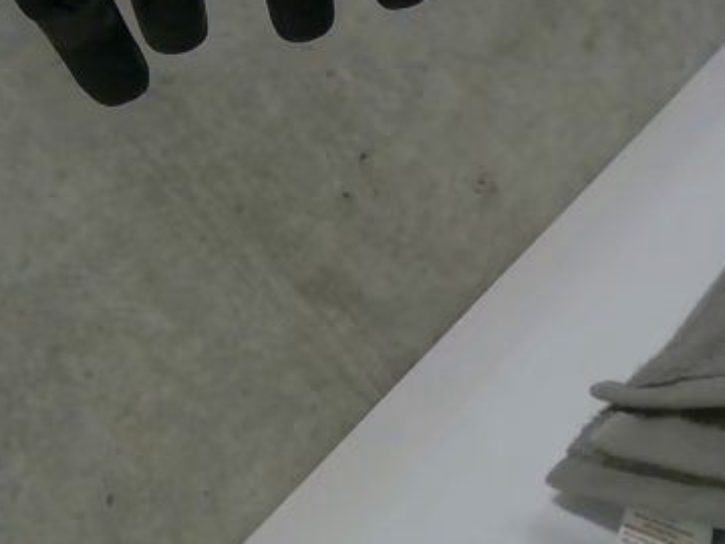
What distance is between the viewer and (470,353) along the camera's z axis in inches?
24.43

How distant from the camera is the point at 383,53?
728 millimetres

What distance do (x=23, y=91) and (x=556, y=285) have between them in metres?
0.435

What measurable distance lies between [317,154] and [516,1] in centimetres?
26.7

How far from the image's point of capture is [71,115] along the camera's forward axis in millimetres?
636

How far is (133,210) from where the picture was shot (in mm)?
642

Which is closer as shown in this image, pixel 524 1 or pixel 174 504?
pixel 174 504

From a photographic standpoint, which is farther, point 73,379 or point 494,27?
point 494,27

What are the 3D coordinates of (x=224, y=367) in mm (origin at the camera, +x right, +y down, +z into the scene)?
(-111, 78, 650)

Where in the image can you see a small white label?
[665,540]

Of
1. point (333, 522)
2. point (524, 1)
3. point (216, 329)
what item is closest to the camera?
point (333, 522)

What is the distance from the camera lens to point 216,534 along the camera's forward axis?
0.633 metres

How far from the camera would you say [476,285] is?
28.77 inches

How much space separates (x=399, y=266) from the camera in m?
0.710

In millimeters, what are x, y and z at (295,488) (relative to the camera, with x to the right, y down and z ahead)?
(-55, 180, 656)

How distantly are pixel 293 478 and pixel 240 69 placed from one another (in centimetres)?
34.6

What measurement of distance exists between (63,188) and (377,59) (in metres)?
0.292

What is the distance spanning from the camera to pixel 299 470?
25.91 inches
